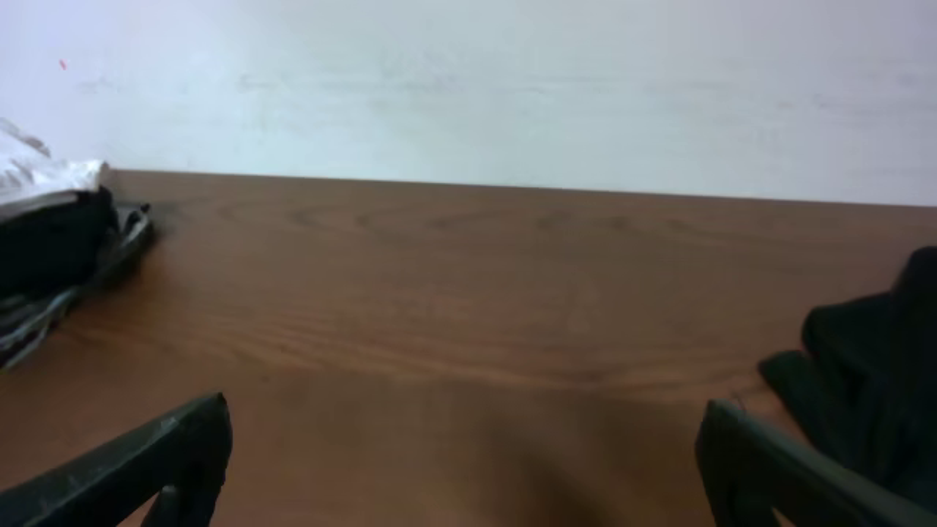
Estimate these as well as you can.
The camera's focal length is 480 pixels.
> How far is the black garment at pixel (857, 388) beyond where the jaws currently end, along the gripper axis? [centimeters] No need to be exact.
About 24 cm.
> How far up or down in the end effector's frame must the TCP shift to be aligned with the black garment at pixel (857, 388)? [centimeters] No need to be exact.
Down by 18 cm.
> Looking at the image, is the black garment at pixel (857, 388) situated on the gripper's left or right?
Right.
